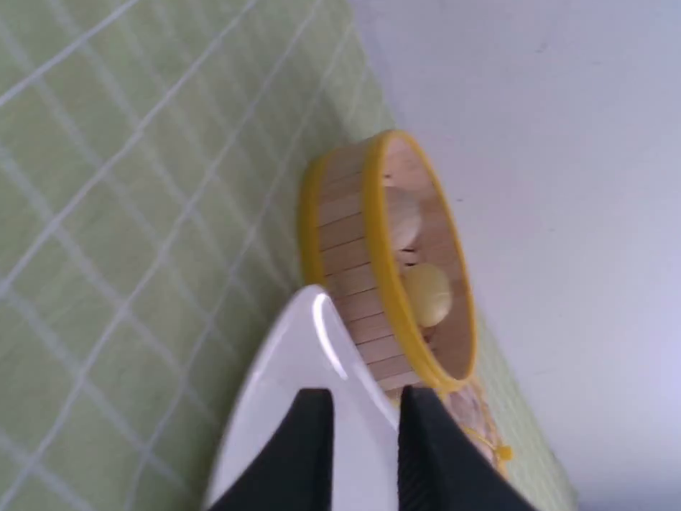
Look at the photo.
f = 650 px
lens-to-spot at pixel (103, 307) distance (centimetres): 23
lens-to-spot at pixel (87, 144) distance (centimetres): 24
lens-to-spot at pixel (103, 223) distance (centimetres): 24
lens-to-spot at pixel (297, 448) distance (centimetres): 9
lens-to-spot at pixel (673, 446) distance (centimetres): 80
